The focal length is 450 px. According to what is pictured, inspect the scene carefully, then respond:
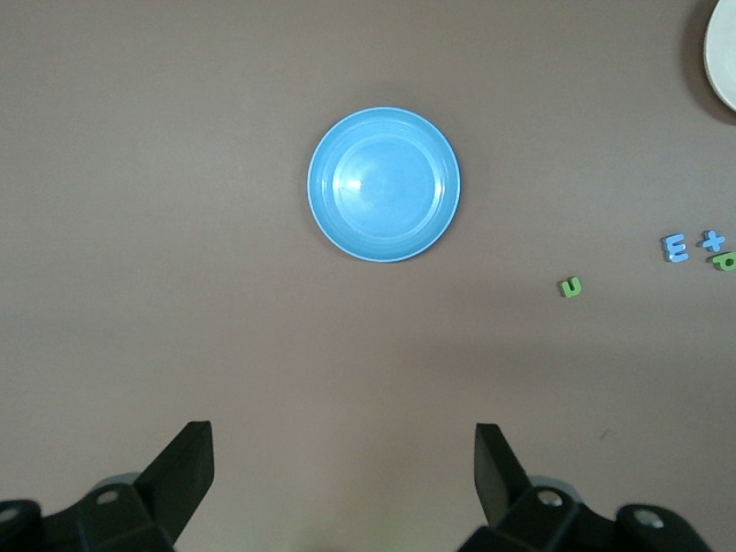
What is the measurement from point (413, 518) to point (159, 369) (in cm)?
43.6

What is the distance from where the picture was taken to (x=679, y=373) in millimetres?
628

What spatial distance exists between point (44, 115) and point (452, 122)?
1.820 feet

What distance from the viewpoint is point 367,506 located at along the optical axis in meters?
0.665

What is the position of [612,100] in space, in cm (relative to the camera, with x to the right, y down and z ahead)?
(31.7, -23.8, 58.2)

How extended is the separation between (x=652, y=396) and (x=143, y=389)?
73.8 centimetres

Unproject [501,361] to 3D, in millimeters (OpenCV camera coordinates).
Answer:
(185, 114, 631)

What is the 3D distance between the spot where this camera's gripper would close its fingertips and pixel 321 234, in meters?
0.472

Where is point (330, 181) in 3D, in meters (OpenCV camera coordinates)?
(-0.055, -0.133, 0.595)

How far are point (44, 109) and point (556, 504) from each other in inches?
29.72

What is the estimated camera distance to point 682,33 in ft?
1.869

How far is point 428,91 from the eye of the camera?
587 millimetres

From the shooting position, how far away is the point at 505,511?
0.117 meters

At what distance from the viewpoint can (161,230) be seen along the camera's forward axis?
620mm

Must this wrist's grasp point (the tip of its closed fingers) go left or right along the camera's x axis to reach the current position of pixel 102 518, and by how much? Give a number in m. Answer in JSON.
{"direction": "left", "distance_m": 0.049}

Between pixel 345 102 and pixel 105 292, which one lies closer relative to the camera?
pixel 345 102

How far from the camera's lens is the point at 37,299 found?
63.6 cm

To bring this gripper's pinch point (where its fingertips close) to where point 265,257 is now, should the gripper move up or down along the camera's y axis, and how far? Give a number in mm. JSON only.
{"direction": "up", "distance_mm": 96}

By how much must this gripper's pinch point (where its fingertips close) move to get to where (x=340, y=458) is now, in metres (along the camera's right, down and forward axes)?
(-0.035, 0.199, 0.492)

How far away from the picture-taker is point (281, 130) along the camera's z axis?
0.599 m

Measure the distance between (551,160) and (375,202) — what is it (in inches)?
9.54

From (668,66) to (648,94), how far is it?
42mm

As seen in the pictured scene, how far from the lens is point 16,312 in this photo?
2.097ft

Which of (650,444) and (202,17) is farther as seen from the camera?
(650,444)

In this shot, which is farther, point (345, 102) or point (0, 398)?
point (0, 398)
